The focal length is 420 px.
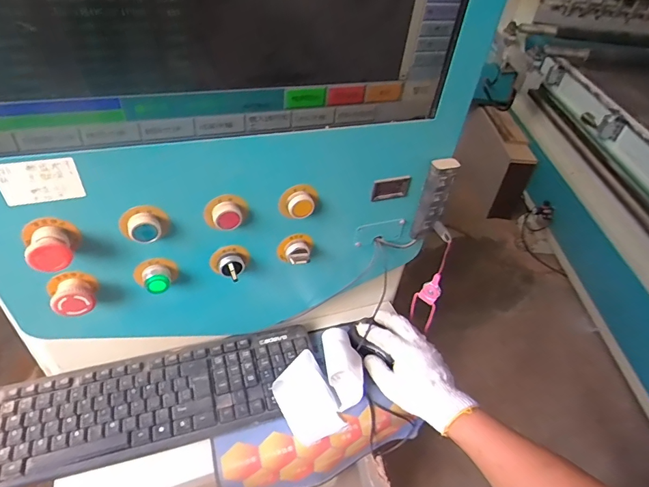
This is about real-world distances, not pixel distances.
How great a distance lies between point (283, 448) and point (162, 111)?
418 mm

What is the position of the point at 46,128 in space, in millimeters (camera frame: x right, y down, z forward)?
(-221, -91, 336)

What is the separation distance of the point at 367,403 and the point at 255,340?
0.18 m

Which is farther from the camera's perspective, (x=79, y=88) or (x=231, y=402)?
(x=231, y=402)

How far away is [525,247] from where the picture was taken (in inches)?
92.30

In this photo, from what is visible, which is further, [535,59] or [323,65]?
[535,59]

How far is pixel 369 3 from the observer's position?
36.1 cm

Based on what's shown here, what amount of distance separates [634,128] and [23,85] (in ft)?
6.71

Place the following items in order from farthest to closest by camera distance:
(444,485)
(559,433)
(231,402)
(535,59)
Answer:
(535,59) → (559,433) → (444,485) → (231,402)

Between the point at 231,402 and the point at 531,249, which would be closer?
the point at 231,402

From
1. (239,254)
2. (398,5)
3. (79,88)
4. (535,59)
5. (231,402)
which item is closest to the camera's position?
(79,88)

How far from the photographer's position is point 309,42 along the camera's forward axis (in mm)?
367

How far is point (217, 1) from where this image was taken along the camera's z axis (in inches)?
12.52

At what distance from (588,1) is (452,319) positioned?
1580mm

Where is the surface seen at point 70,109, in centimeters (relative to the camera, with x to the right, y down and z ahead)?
(-20.0, -10.5, 33.3)

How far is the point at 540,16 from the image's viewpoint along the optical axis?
2161mm

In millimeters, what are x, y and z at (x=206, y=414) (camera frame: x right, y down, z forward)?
(-148, 213, 529)

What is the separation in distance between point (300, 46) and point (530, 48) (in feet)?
6.92

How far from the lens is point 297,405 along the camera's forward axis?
550mm

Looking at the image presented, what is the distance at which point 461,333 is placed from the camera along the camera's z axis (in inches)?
80.92

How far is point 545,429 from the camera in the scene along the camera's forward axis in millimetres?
1806

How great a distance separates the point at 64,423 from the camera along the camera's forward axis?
50.7 cm

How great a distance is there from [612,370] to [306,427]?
1838 mm
